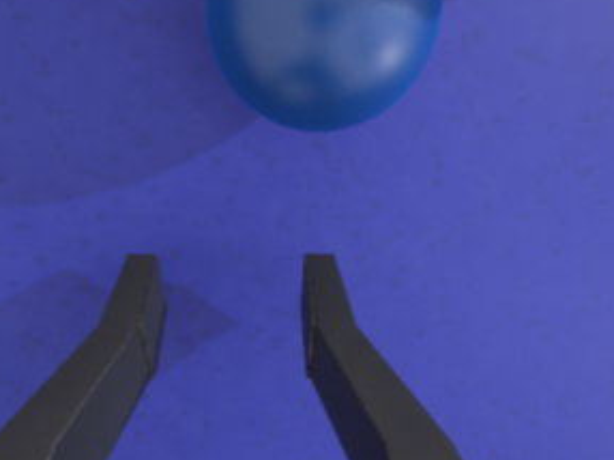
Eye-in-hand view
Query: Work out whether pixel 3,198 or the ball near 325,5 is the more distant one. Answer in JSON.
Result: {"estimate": "pixel 3,198"}
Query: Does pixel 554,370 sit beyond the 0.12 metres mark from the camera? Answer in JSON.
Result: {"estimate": true}
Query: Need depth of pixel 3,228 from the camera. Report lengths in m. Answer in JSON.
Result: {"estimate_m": 0.107}
